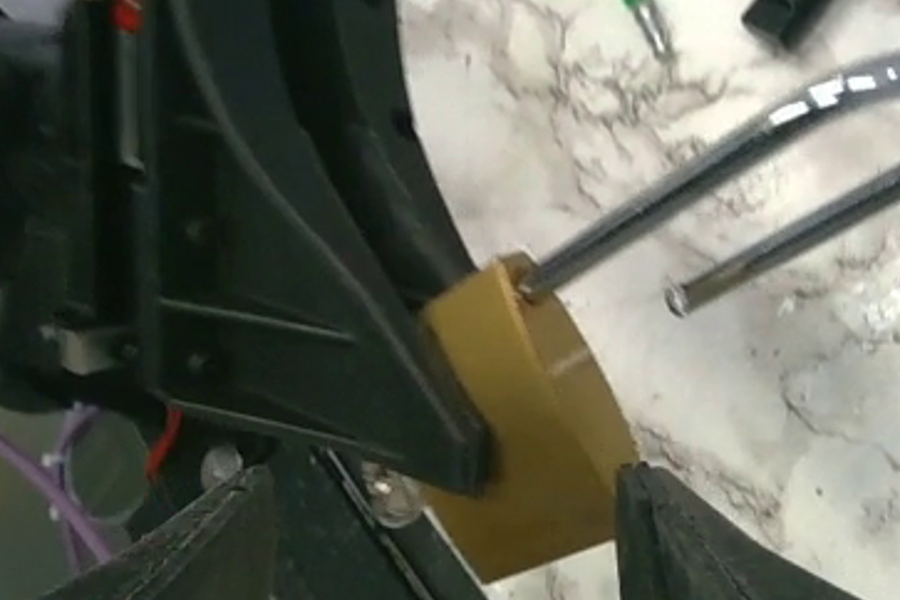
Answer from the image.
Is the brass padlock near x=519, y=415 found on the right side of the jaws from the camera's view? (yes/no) Yes.
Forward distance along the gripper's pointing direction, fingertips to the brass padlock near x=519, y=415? Approximately 28 mm.
